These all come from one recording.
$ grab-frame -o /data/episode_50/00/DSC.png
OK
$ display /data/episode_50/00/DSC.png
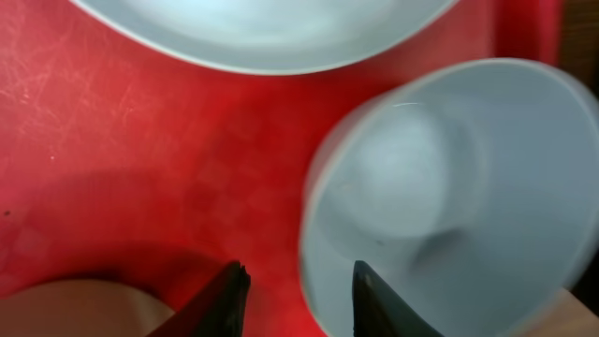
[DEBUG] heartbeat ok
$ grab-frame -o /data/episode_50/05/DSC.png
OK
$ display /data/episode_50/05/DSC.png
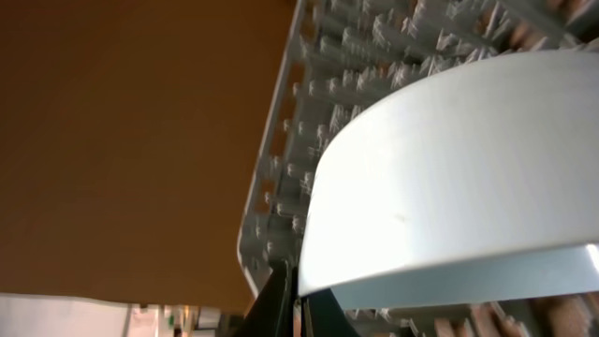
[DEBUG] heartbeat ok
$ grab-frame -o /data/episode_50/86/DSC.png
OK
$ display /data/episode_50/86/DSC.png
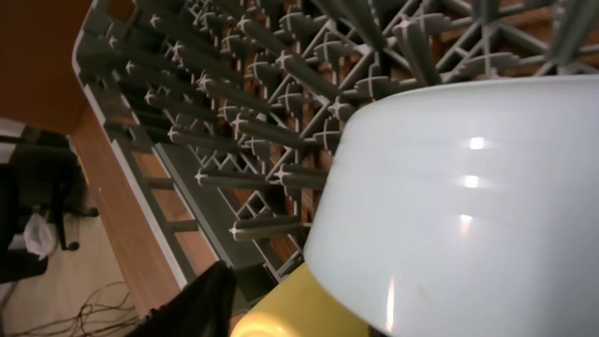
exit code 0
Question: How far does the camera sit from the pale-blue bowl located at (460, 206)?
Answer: About 69 millimetres

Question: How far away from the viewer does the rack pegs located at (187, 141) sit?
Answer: About 255 millimetres

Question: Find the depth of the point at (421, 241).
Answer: About 72 millimetres

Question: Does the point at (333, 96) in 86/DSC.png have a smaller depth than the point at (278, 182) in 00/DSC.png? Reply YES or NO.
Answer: NO

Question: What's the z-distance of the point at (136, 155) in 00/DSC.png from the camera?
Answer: About 126 millimetres

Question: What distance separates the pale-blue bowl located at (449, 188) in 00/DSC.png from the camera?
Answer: About 147 millimetres

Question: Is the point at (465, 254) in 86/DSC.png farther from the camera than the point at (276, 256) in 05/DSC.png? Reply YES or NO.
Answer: NO

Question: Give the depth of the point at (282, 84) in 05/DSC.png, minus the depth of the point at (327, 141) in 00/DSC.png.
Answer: 321 millimetres

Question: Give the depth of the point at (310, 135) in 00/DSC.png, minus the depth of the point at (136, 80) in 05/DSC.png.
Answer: -384 millimetres

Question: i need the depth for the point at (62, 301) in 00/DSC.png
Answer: About 116 millimetres

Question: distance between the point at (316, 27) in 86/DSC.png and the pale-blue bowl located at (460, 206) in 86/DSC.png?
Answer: About 250 millimetres

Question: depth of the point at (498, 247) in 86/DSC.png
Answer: About 65 millimetres

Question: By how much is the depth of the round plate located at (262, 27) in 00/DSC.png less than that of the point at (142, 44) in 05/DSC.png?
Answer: 398 millimetres

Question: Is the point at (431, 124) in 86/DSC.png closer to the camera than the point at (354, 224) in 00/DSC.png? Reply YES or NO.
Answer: YES

